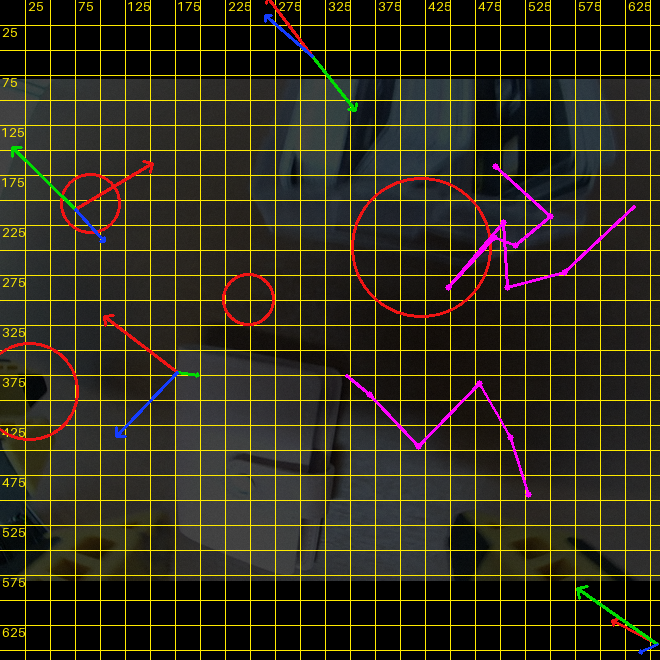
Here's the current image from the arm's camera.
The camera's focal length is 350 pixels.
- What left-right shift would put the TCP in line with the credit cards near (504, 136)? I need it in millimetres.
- The lateral offset of the credit cards near (504, 136) from the gripper fingertips is 49 mm to the right.
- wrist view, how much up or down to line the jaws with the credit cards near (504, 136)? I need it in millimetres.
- Seen from the wrist camera, the credit cards near (504, 136) sits off the gripper axis vertically, at 106 mm up.
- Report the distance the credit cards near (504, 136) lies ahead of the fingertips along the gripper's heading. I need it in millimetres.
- Only counting the approach direction, the credit cards near (504, 136) is forward of the fingertip plane by 34 mm.
